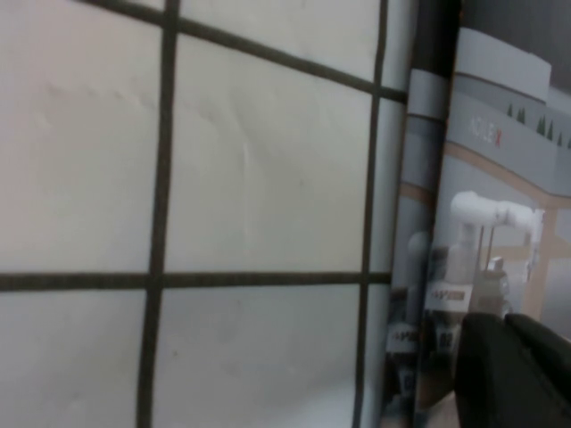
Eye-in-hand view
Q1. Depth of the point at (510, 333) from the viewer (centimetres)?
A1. The camera is 10.1 cm from the point at (510, 333).

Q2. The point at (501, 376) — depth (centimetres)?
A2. Estimated at 8.5 cm.

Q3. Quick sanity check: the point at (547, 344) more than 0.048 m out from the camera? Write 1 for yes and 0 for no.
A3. 1

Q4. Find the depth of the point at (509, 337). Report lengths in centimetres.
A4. 9.9 cm or so.

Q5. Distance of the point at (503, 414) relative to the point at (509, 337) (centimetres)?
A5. I'd say 2.6 cm.

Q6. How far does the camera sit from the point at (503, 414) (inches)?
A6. I'd say 3.0 in.

